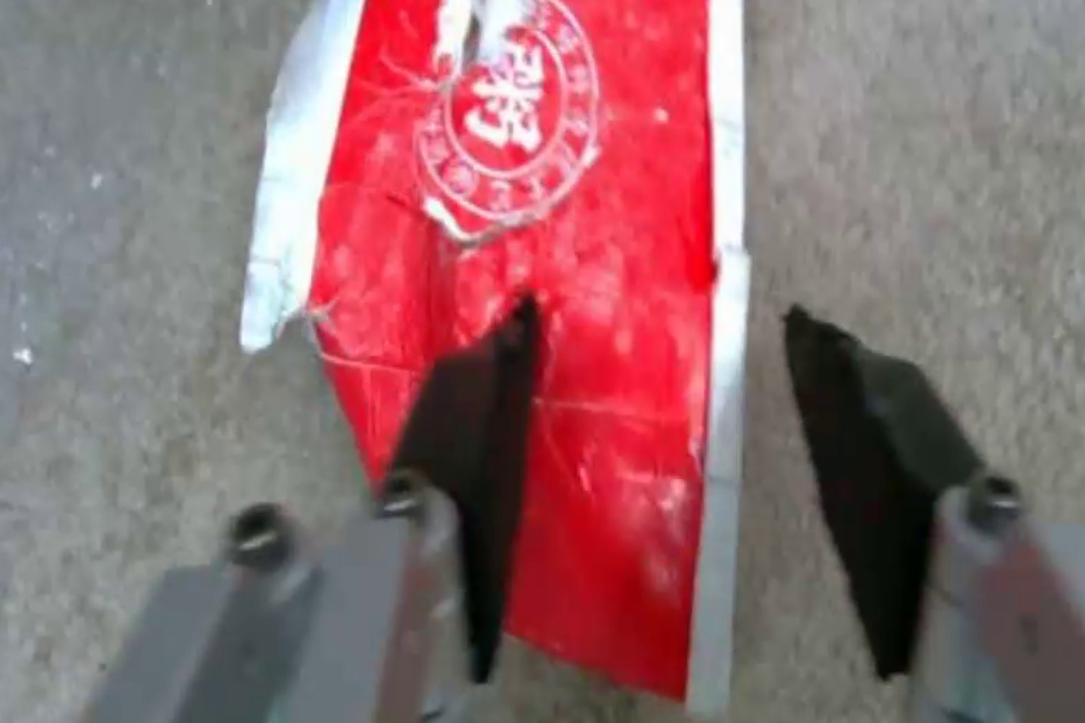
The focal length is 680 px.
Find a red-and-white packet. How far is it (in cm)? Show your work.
Position in the image: (509, 112)
Endpoints: (250, 259), (747, 281)
Size in the image = sqrt((747 - 250)^2 + (281 - 259)^2) = 497 px
Actual size: about 11.0 cm
Depth = focal length * actual size / size in the image = 680 * 11.0 / 497 = 15.1 cm
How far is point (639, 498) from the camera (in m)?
0.131
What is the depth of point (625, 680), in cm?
13.1
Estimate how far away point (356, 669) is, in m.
0.061
